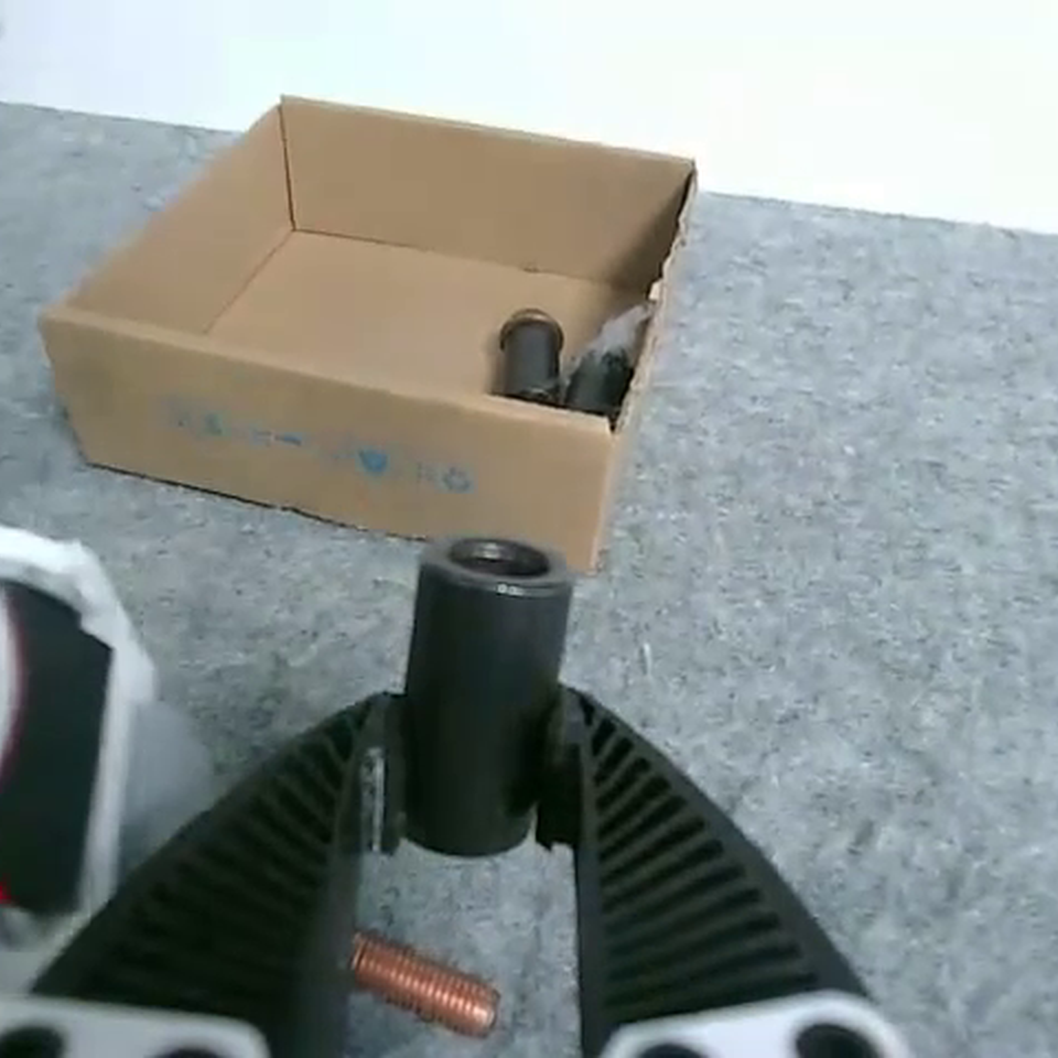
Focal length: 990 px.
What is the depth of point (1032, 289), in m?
0.379
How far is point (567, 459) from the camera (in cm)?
23.7
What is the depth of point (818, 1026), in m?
0.074
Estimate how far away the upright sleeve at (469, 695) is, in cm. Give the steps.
True span: about 1.9 cm
Endpoints: (404, 686), (552, 707)
Apparent span = sqrt((552 - 404)^2 + (707 - 686)^2) = 149 px
Depth = focal length * true span / apparent span = 990 * 1.9 / 149 = 12.6 cm
